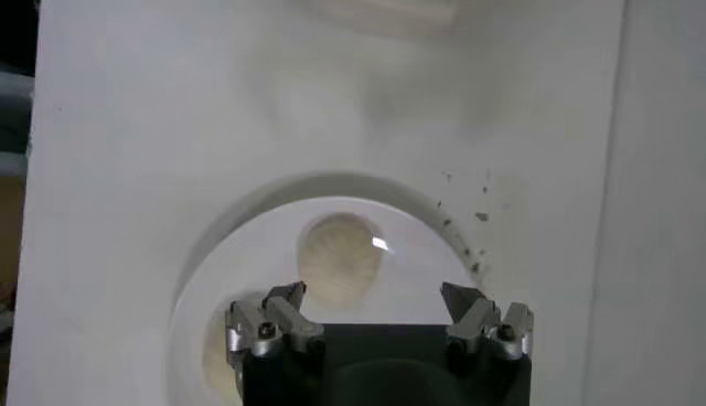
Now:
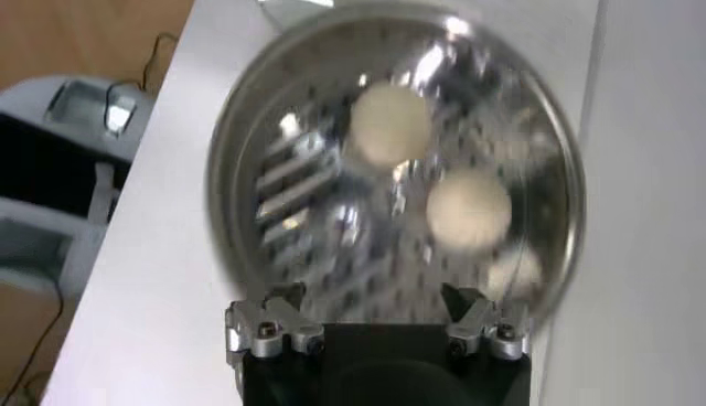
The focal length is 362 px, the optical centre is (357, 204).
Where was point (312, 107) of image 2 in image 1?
out of view
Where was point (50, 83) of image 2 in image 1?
out of view
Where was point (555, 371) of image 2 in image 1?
[629, 84]
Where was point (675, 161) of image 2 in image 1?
out of view
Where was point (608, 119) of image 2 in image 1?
out of view
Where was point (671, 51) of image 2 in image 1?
out of view
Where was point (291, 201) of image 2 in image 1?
out of view
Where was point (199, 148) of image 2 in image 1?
out of view
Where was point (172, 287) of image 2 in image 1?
[156, 16]
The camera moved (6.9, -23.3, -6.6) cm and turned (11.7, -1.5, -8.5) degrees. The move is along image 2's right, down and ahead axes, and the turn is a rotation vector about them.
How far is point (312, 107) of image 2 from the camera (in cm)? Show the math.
In image 1: out of view, so can't triangulate
Estimated depth ≈ 35.0 cm
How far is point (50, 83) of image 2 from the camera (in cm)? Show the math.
In image 1: out of view, so can't triangulate
Estimated depth ≈ 95.7 cm
